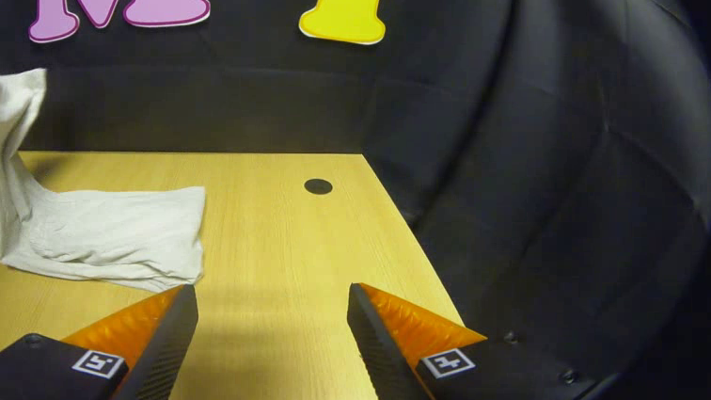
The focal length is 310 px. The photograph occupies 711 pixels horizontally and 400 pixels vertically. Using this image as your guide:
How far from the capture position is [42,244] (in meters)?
0.246

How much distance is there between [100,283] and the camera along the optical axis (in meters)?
0.279

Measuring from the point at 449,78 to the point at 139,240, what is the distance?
67.3 cm

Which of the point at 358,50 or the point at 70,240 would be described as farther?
the point at 358,50

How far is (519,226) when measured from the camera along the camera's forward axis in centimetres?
62.2

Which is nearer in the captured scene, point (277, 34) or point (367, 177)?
point (277, 34)

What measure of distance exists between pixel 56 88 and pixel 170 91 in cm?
25.8

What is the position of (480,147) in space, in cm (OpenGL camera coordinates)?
(29.7, 12.4, -65.2)

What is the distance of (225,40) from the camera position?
396 millimetres

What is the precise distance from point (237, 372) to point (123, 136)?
556mm

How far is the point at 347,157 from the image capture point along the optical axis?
27.58 inches

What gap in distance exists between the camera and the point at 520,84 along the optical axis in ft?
1.789

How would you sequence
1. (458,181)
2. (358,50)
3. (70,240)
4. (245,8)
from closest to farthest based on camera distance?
(70,240) < (245,8) < (358,50) < (458,181)

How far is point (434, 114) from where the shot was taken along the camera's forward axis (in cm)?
65.0

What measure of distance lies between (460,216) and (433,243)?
0.123m

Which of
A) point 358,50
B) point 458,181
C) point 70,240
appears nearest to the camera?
point 70,240

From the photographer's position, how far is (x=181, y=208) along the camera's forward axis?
0.401m

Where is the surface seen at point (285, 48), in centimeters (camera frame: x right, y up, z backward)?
(-10.8, 29.4, -44.5)

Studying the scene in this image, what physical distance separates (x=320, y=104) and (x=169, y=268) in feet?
1.440

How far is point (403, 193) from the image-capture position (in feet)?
2.589

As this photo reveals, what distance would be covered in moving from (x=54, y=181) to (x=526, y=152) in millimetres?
1006

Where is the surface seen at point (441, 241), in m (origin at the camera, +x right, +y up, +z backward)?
(0.236, -0.128, -0.785)

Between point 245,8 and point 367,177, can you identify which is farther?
point 367,177
